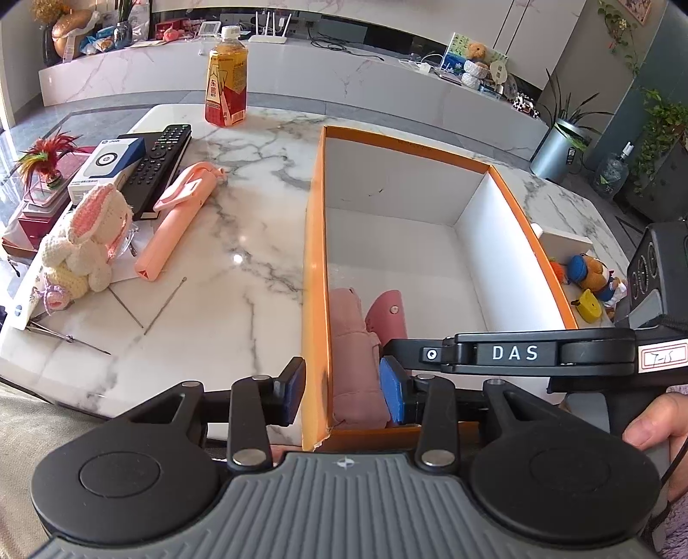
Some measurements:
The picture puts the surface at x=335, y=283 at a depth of 33.8 cm.
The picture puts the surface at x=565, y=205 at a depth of 64.9 cm.
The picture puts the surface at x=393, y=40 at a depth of 152.8 cm.
